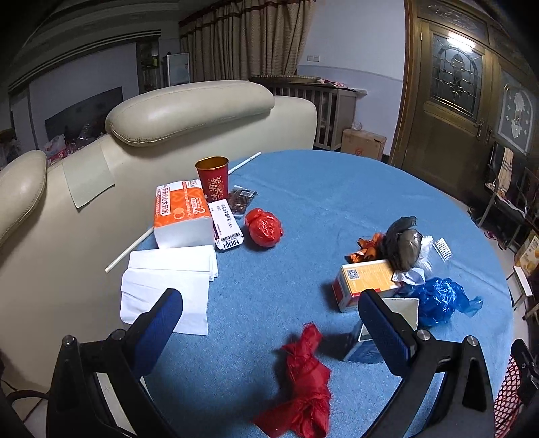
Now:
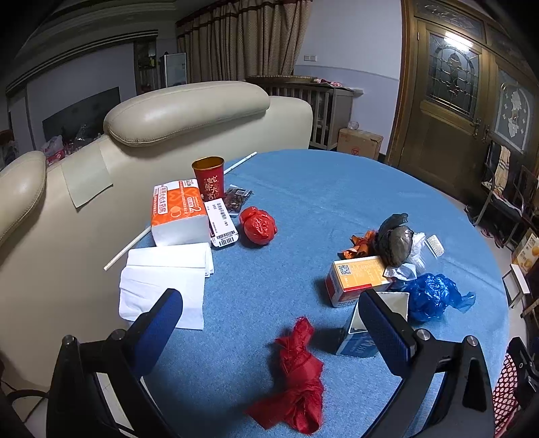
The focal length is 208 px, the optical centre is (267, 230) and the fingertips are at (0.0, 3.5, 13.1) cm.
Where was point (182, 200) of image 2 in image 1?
[186, 201]
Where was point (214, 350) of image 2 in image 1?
[218, 356]
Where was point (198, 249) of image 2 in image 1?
[202, 252]
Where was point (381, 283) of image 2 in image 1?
[389, 288]
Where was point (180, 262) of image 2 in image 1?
[183, 265]
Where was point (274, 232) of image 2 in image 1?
[280, 234]
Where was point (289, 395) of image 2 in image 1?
[296, 403]
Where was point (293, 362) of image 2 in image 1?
[300, 370]
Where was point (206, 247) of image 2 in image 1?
[210, 250]
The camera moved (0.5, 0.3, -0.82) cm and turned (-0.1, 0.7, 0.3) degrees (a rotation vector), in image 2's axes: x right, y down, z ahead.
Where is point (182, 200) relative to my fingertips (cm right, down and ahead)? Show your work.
In image 1: (186, 201)
Lens distortion: small
Without the rotation = (186, 201) rotated by (0.1, -0.7, -0.3) degrees = (183, 201)
Parallax in x = 183 - 182 = 1 px, too small to triangulate
Estimated depth: about 30.6 cm
Right of the camera: about -13.4 cm
Down from the camera: about -4.8 cm
From the fingertips = (right, down, depth) - fingertips = (-13.4, -4.8, 30.6) - (0.0, 3.5, 13.1) = (-13.4, -8.3, 17.5) cm
Between the fingers? no
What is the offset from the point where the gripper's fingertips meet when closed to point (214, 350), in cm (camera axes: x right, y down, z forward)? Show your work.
In image 1: (218, 356)
Lens distortion: too large to triangulate
Estimated depth: about 20.6 cm
Right of the camera: about -6.2 cm
Down from the camera: about 13.9 cm
From the fingertips = (right, down, depth) - fingertips = (-6.2, 13.9, 20.6) - (0.0, 3.5, 13.1) = (-6.2, 10.4, 7.5) cm
Between the fingers? no
